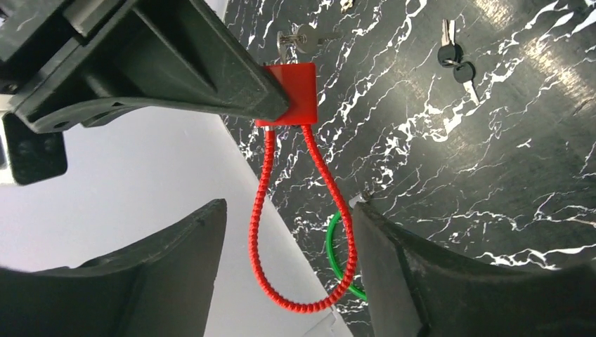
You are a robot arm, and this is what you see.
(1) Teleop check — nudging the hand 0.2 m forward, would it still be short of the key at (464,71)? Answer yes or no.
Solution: Yes.
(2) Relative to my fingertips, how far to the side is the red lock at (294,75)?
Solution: 0.004 m right.
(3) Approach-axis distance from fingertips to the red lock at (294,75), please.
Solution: 0.052 m.
